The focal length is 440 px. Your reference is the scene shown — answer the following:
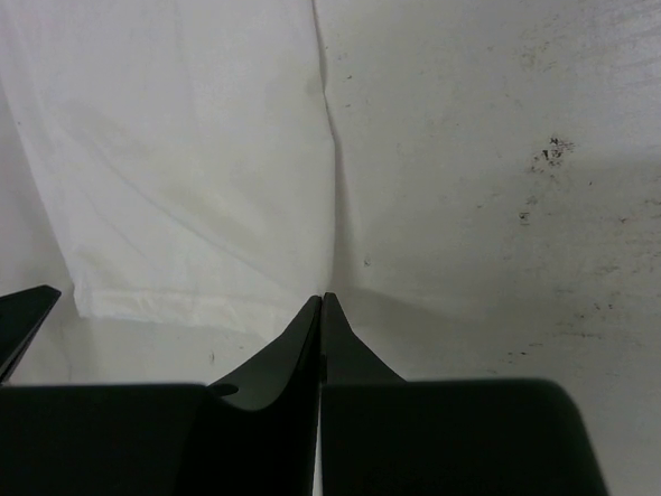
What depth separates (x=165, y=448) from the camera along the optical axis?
3.1cm

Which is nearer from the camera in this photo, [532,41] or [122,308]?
[532,41]

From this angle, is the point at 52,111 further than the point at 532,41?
Yes

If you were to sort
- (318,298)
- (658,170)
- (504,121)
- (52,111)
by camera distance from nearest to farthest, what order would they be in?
(658,170)
(504,121)
(318,298)
(52,111)

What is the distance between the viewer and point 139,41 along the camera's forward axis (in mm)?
232

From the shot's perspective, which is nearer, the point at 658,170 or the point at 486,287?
the point at 658,170

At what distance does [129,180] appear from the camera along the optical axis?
26.7 centimetres

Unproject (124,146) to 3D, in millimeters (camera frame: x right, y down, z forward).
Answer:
(-122, -61, 263)

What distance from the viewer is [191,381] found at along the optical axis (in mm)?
265

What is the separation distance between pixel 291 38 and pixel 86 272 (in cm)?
26.8

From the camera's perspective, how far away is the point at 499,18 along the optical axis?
11.4cm

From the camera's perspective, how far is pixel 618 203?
0.104 m

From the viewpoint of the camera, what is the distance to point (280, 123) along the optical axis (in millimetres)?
174

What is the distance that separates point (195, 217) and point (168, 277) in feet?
0.168

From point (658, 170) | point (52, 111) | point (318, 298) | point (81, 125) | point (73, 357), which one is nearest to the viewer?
point (658, 170)

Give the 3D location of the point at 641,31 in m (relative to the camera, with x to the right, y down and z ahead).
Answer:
(0.069, -0.048, 0.095)

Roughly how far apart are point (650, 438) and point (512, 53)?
10.5 cm

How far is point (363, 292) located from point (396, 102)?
68mm

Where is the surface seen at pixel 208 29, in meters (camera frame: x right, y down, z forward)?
(-0.053, -0.096, 0.192)

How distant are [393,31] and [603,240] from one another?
0.085 m

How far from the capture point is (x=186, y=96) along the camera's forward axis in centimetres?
21.3

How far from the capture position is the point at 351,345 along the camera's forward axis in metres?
0.099

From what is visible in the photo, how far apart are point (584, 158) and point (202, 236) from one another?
0.175m
